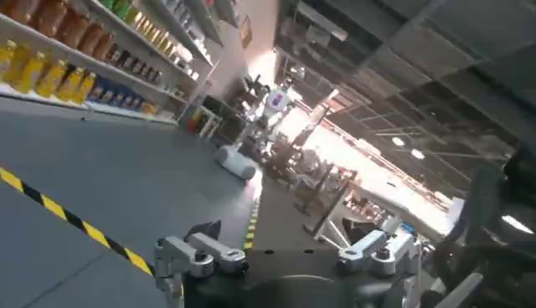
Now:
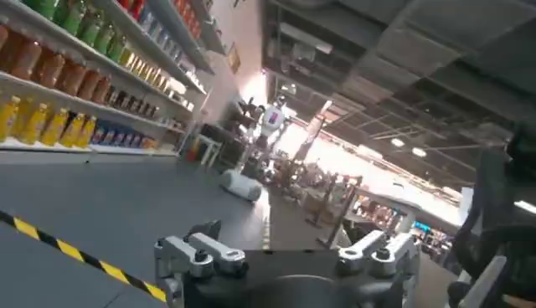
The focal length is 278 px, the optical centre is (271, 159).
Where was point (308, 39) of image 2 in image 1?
[324, 23]
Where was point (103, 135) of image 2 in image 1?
[101, 93]
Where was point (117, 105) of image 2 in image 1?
[119, 65]
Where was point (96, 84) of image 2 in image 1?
[99, 39]
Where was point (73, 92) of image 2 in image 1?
[73, 45]
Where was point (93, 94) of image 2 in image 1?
[94, 49]
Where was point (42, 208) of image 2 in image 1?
[29, 161]
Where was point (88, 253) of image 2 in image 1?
[71, 211]
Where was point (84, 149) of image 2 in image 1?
[80, 105]
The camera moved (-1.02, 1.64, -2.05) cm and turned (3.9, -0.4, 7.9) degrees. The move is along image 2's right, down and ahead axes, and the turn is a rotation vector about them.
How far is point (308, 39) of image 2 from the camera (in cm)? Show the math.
Match in image 1: (324, 23)
Lens distortion: small
Corrected for the turn = (324, 23) rotated by (-3.9, 0.4, -7.9) degrees = (307, 40)
Shift in x = 307 − 308 = -1 px, too small to triangulate
Depth by eye ≈ 515.7 cm
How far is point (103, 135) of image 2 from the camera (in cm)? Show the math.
Match in image 1: (101, 93)
Lens distortion: small
Corrected for the turn = (101, 93) rotated by (-3.9, 0.4, -7.9) degrees = (99, 136)
Shift in x = 99 − 103 = -4 px, too small to triangulate
Depth by eye ≈ 216.1 cm
